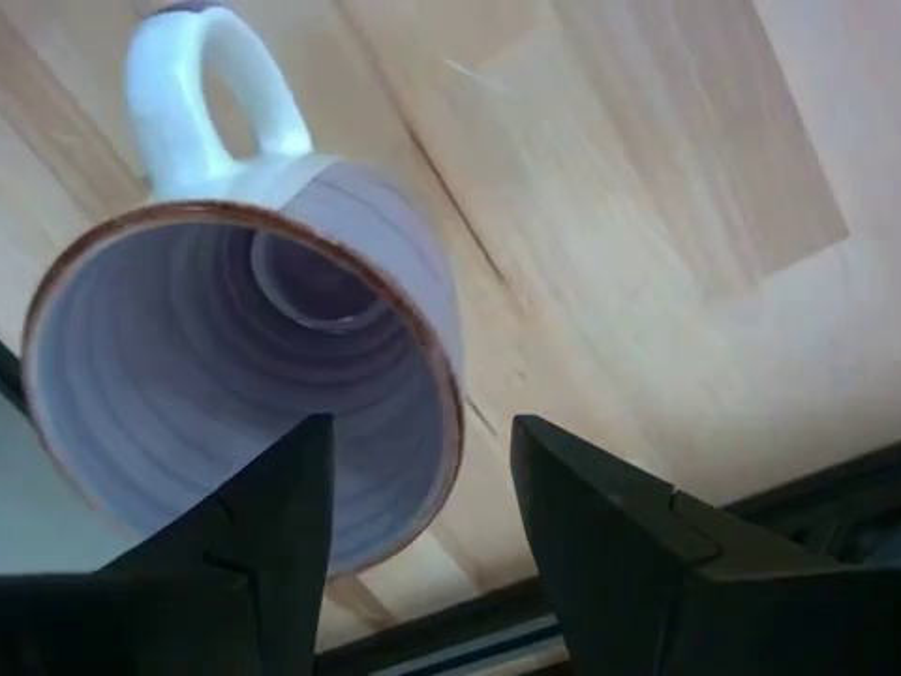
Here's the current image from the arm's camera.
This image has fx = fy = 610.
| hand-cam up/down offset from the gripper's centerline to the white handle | Up: 67 mm |
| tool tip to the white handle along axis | 23 mm |
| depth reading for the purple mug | 192 mm |
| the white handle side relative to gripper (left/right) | Left |
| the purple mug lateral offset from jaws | Left: 54 mm |
